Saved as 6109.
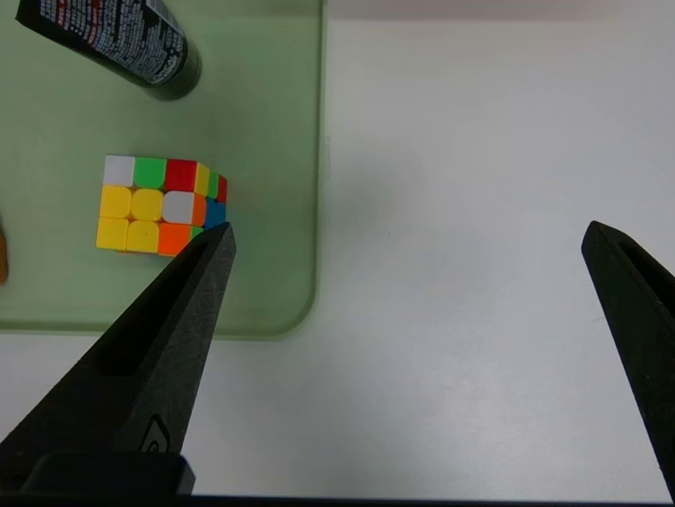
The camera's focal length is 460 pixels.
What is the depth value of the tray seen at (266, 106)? 325 millimeters
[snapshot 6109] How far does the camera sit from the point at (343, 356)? 312 millimeters
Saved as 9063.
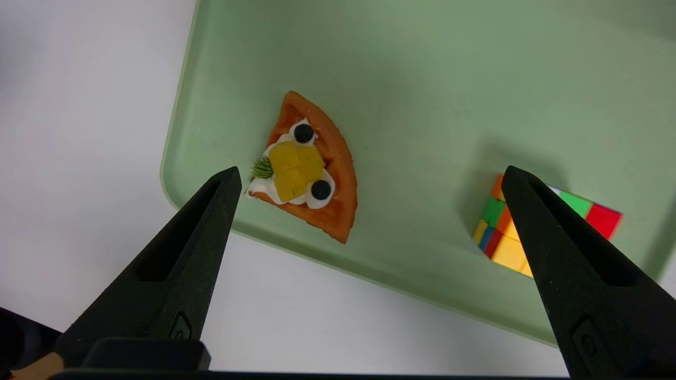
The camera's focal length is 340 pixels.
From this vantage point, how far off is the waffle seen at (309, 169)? 220 millimeters
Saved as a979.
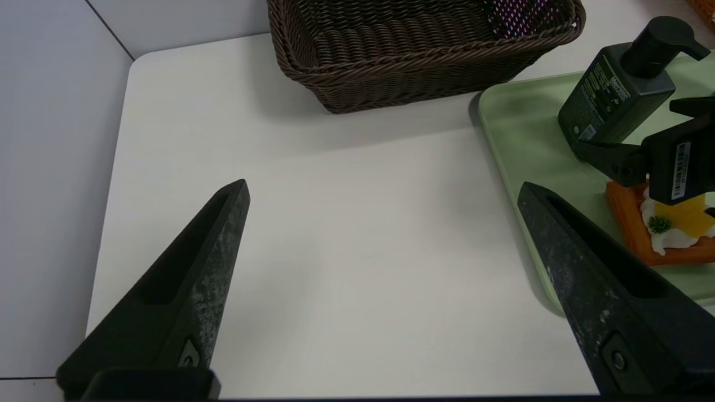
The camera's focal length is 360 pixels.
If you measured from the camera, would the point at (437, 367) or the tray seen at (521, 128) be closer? the point at (437, 367)
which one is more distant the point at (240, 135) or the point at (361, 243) the point at (240, 135)
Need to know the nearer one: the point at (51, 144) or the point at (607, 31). the point at (51, 144)
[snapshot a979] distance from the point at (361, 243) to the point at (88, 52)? 394 millimeters
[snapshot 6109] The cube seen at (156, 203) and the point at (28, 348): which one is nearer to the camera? the cube seen at (156, 203)
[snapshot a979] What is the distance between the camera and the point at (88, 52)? 425 millimeters
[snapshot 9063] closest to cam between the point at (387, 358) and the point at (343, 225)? the point at (343, 225)
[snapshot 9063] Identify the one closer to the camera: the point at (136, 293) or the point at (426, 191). the point at (136, 293)
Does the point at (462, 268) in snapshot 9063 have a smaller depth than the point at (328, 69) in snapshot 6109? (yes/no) yes
